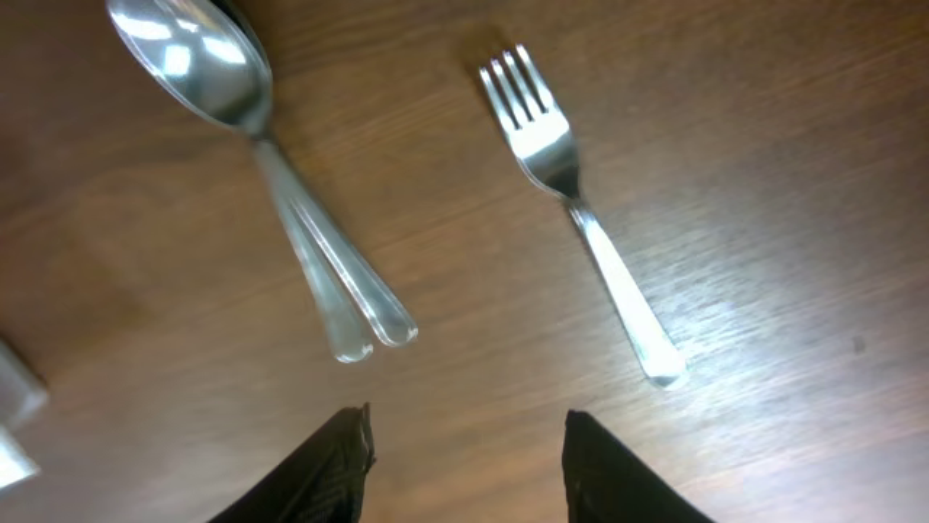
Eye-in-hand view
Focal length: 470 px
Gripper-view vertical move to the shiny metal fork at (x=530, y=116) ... up
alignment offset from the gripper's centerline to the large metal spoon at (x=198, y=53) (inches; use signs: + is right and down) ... -4.3, -2.7
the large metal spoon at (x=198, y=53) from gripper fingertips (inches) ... 7.4
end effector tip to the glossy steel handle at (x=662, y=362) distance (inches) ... 7.6
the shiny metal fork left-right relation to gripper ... right
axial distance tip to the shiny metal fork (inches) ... 5.9
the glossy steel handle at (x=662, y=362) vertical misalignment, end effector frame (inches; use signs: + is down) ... 3.3
